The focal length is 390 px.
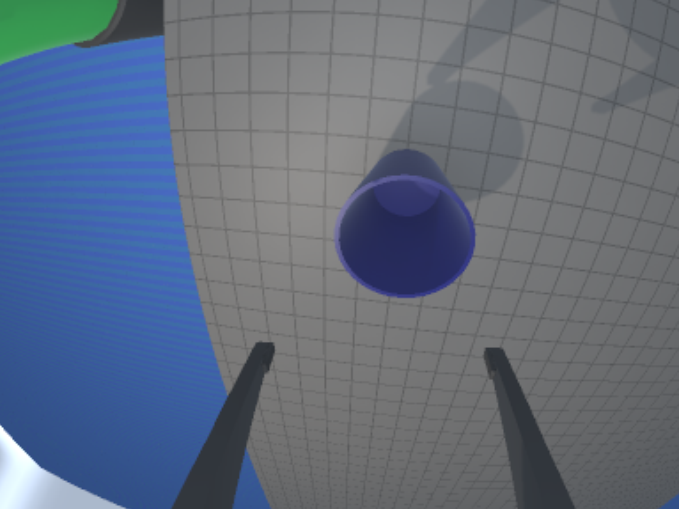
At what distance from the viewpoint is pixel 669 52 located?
197mm

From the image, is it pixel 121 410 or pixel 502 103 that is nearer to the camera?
pixel 502 103

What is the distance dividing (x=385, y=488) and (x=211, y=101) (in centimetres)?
64.8

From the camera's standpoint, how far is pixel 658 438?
1.465 ft

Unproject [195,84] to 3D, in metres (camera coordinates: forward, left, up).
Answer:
(0.285, 0.120, 0.139)

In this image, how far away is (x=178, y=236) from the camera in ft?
3.947

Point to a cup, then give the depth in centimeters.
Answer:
[405, 227], 30.3 centimeters

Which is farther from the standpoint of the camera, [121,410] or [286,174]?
[121,410]

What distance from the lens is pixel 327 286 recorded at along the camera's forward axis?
37.2 cm

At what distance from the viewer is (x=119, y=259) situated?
1306 mm

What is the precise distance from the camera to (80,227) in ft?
4.132

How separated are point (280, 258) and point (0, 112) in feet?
5.063

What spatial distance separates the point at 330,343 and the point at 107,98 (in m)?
1.064

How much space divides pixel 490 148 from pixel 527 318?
183 millimetres

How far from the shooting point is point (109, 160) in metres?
1.089

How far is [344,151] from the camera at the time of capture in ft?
0.980

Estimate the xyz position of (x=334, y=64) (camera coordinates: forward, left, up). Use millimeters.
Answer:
(263, 7, 139)
